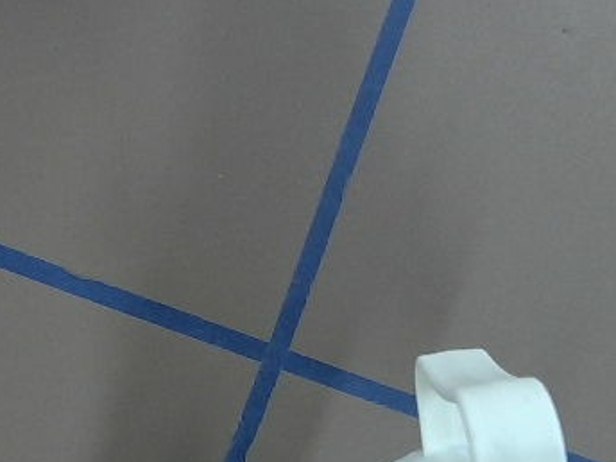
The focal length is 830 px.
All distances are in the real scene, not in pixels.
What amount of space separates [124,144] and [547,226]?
194 mm

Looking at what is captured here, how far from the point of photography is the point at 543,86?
1.246ft

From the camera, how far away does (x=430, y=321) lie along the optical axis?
0.38m

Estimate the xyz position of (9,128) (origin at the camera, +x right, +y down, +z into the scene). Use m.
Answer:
(-0.129, -0.044, 0.368)

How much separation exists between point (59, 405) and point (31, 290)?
5.3cm

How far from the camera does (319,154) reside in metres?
0.38

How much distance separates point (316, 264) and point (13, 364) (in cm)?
14.2

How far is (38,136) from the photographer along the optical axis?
0.37 meters

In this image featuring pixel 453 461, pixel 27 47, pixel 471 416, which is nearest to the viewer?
pixel 471 416

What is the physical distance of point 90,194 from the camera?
0.37m

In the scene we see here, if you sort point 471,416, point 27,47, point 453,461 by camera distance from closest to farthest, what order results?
point 471,416 → point 453,461 → point 27,47

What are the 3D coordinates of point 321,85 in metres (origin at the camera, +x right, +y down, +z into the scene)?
(0.006, -0.064, 0.375)

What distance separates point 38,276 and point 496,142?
214 mm

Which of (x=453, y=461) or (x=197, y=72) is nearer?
(x=453, y=461)

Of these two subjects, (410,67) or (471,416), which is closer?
(471,416)

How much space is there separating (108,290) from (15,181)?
0.06 m

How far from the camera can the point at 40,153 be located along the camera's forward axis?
0.37m

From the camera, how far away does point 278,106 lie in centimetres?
37.4

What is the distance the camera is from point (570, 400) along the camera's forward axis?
1.267 feet

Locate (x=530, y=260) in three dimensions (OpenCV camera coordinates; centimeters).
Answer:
(10.3, 1.4, 38.3)

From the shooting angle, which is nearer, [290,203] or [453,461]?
[453,461]

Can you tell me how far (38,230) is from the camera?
371 mm

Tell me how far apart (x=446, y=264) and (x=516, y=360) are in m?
0.06
